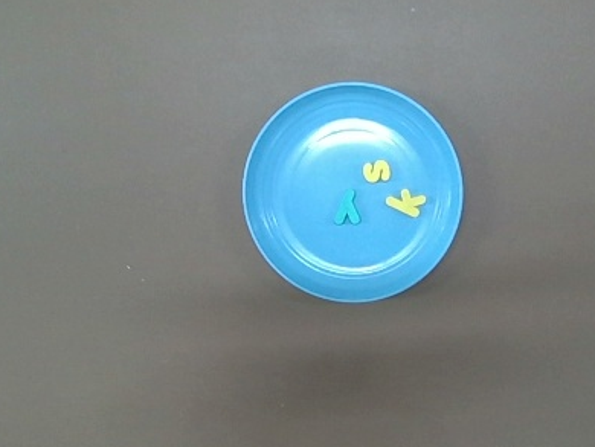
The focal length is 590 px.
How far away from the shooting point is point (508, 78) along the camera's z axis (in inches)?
20.64

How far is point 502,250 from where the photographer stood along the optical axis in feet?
1.78

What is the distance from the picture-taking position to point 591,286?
1.757ft

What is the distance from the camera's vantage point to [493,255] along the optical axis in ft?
1.78

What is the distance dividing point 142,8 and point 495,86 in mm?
327

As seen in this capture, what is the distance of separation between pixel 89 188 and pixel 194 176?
10.2cm

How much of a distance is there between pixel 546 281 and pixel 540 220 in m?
0.06

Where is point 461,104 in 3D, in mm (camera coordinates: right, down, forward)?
(150, -109, 532)

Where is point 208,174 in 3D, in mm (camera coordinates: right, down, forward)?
(-82, -45, 567)

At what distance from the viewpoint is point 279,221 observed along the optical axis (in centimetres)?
55.2

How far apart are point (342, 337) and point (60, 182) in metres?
0.31

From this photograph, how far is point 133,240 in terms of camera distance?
0.58 m

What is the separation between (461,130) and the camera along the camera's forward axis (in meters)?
0.53

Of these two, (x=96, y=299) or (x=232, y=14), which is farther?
(x=96, y=299)

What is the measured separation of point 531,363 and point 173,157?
0.40 metres

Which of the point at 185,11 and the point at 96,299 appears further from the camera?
the point at 96,299

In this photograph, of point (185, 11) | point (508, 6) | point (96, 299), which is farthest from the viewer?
point (96, 299)

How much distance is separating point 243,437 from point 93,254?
23.3 cm

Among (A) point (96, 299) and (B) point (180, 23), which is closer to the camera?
(B) point (180, 23)

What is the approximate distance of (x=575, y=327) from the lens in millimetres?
542

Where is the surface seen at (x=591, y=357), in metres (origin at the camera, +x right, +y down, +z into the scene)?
(0.284, 0.130, 0.543)

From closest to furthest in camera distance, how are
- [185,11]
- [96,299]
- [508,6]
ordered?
[508,6], [185,11], [96,299]

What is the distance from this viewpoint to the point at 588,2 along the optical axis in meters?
0.51
